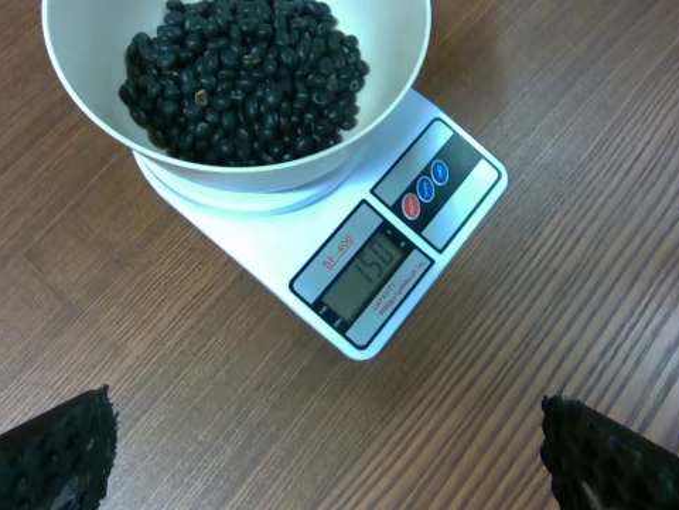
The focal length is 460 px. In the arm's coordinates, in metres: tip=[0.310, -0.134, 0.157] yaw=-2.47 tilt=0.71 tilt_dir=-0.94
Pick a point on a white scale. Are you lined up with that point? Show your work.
White scale: at (348, 241)
Spot straight below the gripper: (325, 392)
Offset right in the picture ≈ 0.011 m
Offset up in the picture ≈ 0.083 m
Picture right, in the arm's axes = (cos(yaw), sin(yaw)) = (cos(-2.47), sin(-2.47)) = (-0.783, -0.622)
Picture up, in the arm's axes = (-sin(yaw), cos(yaw)) = (0.622, -0.783)
Move = offset right * picture right + offset up * picture up = 0.011 * (-0.783, -0.622) + 0.083 * (0.622, -0.783) = (0.043, -0.072) m
New position = tip + move = (0.310, -0.134) + (0.043, -0.072) = (0.353, -0.206) m
Distance to move = sqrt(0.043^2 + (-0.072)^2) = 0.084 m
Lined up (within 0.02 m)? 0.084 >= 0.02, so no
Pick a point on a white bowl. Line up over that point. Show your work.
White bowl: at (91, 27)
Spot straight below the gripper: (325, 392)
Offset right in the picture ≈ -0.116 m
Offset up in the picture ≈ 0.166 m
Picture right, in the arm's axes = (cos(yaw), sin(yaw)) = (cos(-2.47), sin(-2.47)) = (-0.783, -0.622)
Picture up, in the arm's axes = (-sin(yaw), cos(yaw)) = (0.622, -0.783)
Move = offset right * picture right + offset up * picture up = -0.116 * (-0.783, -0.622) + 0.166 * (0.622, -0.783) = (0.194, -0.058) m
New position = tip + move = (0.310, -0.134) + (0.194, -0.058) = (0.504, -0.192) m
Distance to move = sqrt(0.194^2 + (-0.058)^2) = 0.202 m
Lined up before moving (within 0.02 m)? 0.202 >= 0.02, so no
